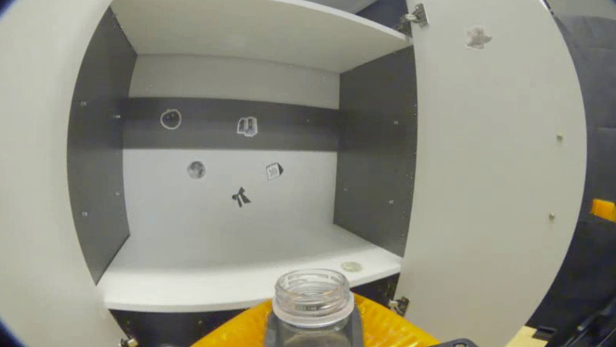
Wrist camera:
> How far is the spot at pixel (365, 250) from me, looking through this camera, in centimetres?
46.1 cm
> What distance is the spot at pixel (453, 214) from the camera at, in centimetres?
32.4 cm
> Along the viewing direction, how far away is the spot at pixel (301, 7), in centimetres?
29.9 cm
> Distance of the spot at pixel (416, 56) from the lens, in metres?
0.375 m
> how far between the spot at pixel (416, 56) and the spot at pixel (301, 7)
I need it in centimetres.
22.6 cm
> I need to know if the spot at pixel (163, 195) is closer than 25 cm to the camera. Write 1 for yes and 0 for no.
0
